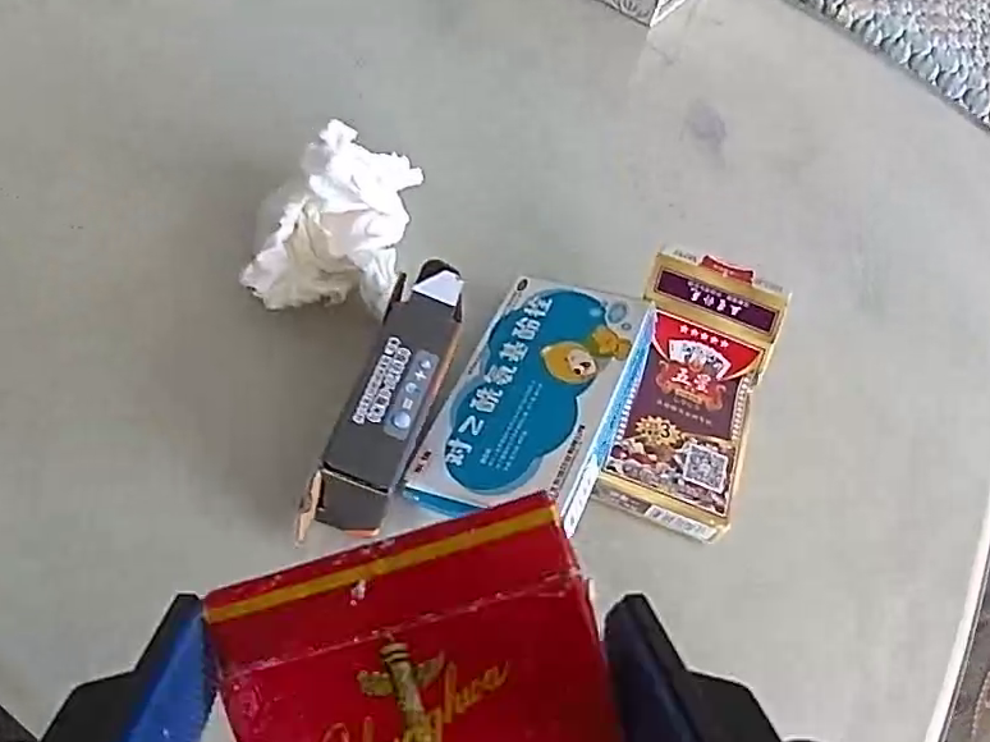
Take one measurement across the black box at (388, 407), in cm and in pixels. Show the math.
Actual size ≈ 2.6 cm
Edges: (352, 391), (426, 424)
Apparent size = √((426 - 352)² + (424 - 391)²) = 81 px
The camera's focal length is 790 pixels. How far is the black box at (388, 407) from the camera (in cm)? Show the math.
Distance from the camera = focal length · actual size / apparent size = 790 · 2.6 / 81 = 25.4 cm
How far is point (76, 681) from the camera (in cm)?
25.5
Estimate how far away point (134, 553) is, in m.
0.28
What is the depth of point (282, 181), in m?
0.37
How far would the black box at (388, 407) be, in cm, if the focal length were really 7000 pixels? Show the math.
Distance from the camera = focal length · actual size / apparent size = 7000 · 2.6 / 81 = 224.7 cm
